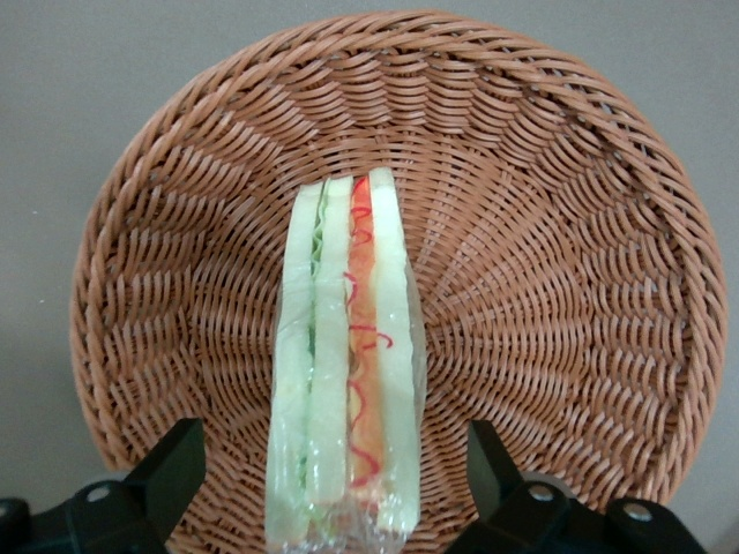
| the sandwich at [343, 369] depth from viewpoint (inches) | 6 |
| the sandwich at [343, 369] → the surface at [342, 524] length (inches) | 2 |
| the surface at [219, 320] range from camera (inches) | 10 |
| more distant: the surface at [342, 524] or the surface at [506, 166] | surface at [506, 166] |
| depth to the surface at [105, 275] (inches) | 8 |
